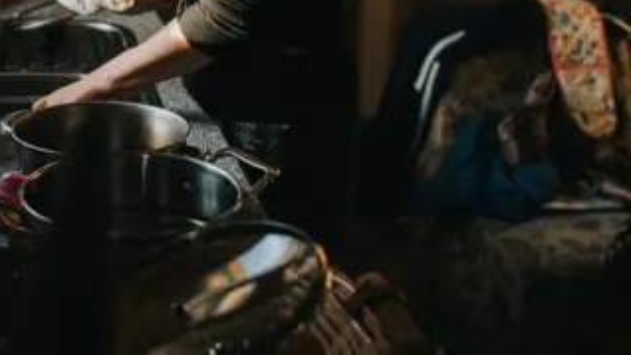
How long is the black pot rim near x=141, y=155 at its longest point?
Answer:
0.24 m
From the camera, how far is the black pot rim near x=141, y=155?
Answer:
1.91 m
